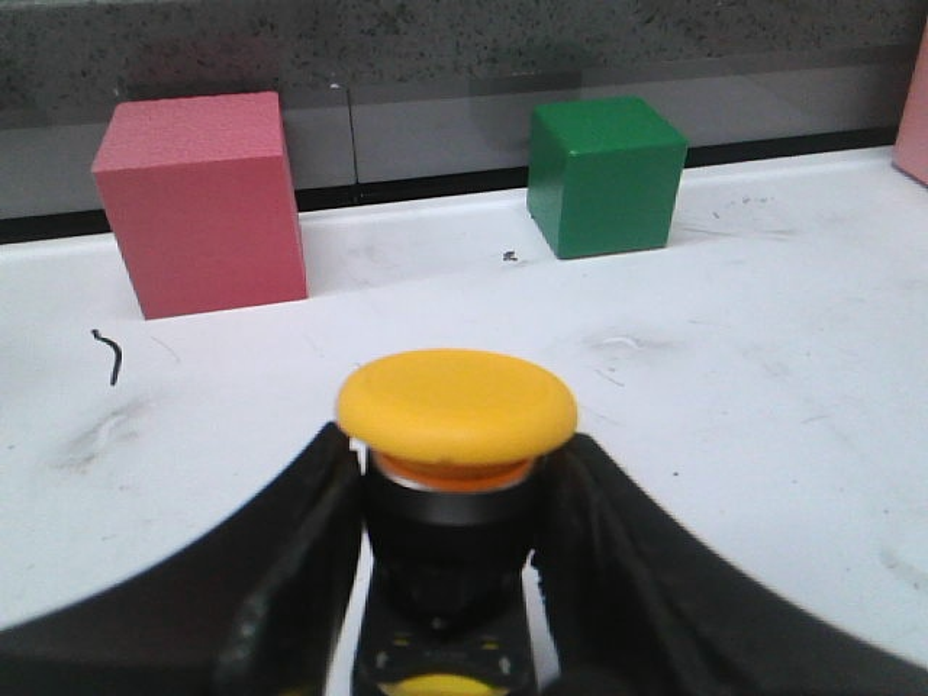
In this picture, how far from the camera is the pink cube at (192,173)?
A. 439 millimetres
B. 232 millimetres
B
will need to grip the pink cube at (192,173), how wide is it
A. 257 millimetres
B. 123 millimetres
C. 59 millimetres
C
